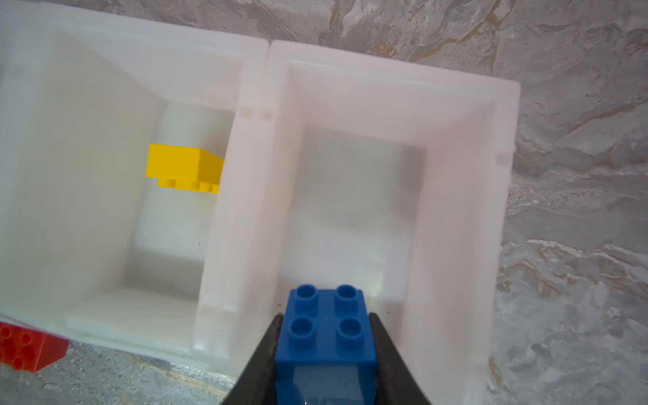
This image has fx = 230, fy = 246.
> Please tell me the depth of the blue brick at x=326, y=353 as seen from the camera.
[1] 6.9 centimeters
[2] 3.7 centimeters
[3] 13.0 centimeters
1
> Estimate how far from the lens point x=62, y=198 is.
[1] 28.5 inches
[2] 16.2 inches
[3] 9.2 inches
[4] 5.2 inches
4
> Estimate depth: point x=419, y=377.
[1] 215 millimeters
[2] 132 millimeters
2
